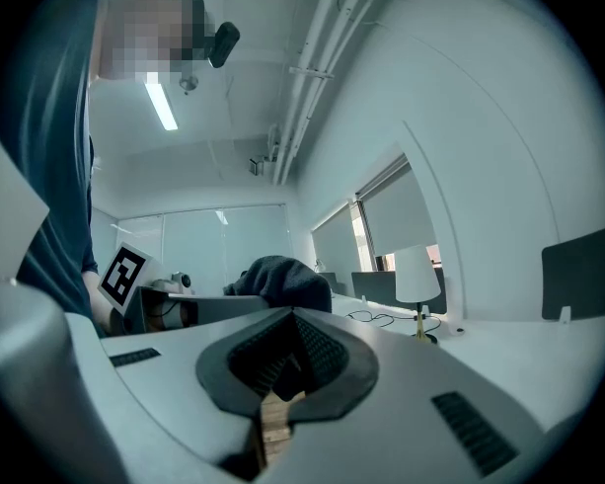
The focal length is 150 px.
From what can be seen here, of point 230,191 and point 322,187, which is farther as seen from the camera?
point 230,191

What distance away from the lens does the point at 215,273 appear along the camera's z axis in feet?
7.340

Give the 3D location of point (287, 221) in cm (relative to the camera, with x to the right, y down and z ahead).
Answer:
(-27.5, -37.7, 274.3)

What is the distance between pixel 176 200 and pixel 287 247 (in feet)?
7.641

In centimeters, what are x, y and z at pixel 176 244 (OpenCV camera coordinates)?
(-219.6, 5.9, 212.5)

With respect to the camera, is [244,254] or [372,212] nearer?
[372,212]

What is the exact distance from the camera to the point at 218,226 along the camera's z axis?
7.849 ft

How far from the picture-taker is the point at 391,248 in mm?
1172

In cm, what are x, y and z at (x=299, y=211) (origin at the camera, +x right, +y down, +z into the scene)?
(-5.6, -58.3, 284.1)

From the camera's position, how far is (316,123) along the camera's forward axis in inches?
69.18

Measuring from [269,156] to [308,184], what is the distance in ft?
2.963

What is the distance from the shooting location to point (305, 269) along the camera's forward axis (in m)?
0.131

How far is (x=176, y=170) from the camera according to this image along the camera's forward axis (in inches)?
90.45

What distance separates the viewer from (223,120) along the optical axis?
193.4cm

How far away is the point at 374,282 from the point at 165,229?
3.234m

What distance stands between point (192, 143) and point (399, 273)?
3713 mm

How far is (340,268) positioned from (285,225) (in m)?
1.311

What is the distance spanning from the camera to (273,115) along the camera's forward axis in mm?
2064

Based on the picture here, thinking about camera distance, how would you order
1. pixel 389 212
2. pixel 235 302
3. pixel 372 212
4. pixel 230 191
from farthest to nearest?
1. pixel 230 191
2. pixel 372 212
3. pixel 389 212
4. pixel 235 302

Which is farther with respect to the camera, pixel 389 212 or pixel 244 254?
pixel 244 254

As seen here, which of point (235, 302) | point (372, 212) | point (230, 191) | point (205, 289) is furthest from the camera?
point (230, 191)

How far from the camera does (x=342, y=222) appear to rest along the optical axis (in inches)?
69.51

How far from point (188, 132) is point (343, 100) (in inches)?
108.33
